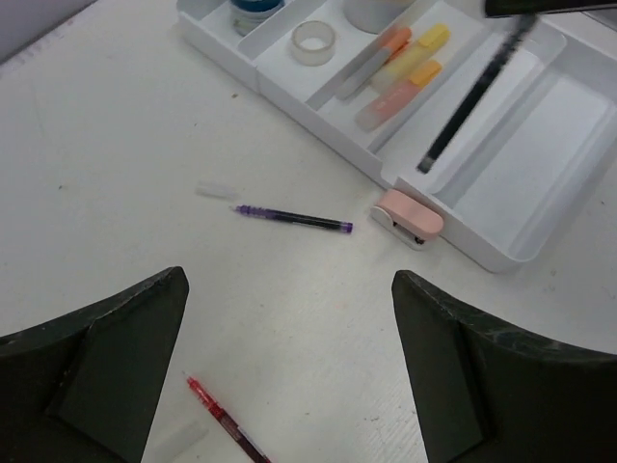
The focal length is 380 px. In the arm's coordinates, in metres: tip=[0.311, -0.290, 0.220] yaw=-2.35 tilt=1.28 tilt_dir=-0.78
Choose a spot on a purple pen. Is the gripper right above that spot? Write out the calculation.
Purple pen: at (249, 211)
Spot straight below the gripper: (290, 341)
Offset right in the image ≈ -0.042 m
Offset up in the image ≈ 0.123 m
Image right, in the arm's axes = (cos(yaw), sin(yaw)) = (cos(-2.35), sin(-2.35)) = (-0.703, -0.711)
Image up, in the arm's axes = (-sin(yaw), cos(yaw)) = (0.711, -0.703)
Move = offset right × image right + offset up × image up = -0.042 × (-0.703, -0.711) + 0.123 × (0.711, -0.703) = (0.117, -0.057) m
New position = tip + move = (0.311, -0.290) + (0.117, -0.057) = (0.428, -0.347) m
Length of the move = √(0.117² + (-0.057)²) = 0.130 m
Lined up (within 0.02 m)? 0.130 ≥ 0.02, so no
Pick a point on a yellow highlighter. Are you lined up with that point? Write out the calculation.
Yellow highlighter: at (434, 39)
Spot straight below the gripper: (290, 341)
Offset right in the image ≈ 0.158 m
Offset up in the image ≈ 0.333 m
Image right, in the arm's axes = (cos(yaw), sin(yaw)) = (cos(-2.35), sin(-2.35)) = (-0.703, -0.711)
Image up, in the arm's axes = (-sin(yaw), cos(yaw)) = (0.711, -0.703)
Move = offset right × image right + offset up × image up = 0.158 × (-0.703, -0.711) + 0.333 × (0.711, -0.703) = (0.126, -0.346) m
New position = tip + move = (0.311, -0.290) + (0.126, -0.346) = (0.437, -0.636) m
Length of the move = √(0.126² + (-0.346)²) = 0.368 m
Lined up (within 0.02 m)? 0.368 ≥ 0.02, so no
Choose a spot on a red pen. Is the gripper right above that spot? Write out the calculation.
Red pen: at (206, 399)
Spot straight below the gripper: (290, 341)
Offset right in the image ≈ -0.069 m
Offset up in the image ≈ -0.048 m
Image right, in the arm's axes = (cos(yaw), sin(yaw)) = (cos(-2.35), sin(-2.35)) = (-0.703, -0.711)
Image up, in the arm's axes = (-sin(yaw), cos(yaw)) = (0.711, -0.703)
Move = offset right × image right + offset up × image up = -0.069 × (-0.703, -0.711) + (-0.048) × (0.711, -0.703) = (0.014, 0.083) m
New position = tip + move = (0.311, -0.290) + (0.014, 0.083) = (0.325, -0.207) m
Length of the move = √(0.014² + 0.083²) = 0.084 m
Lined up (within 0.02 m)? 0.084 ≥ 0.02, so no
